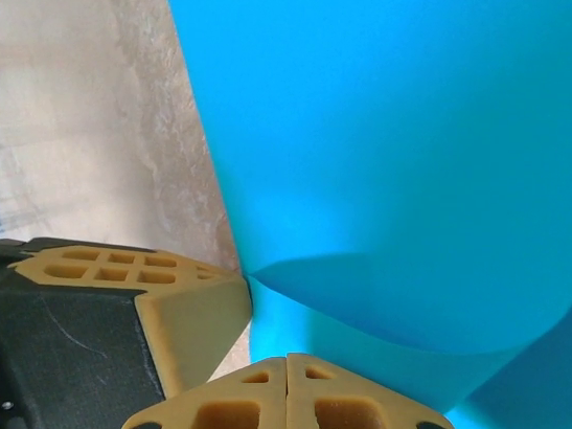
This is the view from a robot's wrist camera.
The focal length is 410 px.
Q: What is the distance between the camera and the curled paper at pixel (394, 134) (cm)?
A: 8 cm.
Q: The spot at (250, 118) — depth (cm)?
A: 11 cm.
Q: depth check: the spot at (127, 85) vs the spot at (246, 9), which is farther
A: The spot at (127, 85).
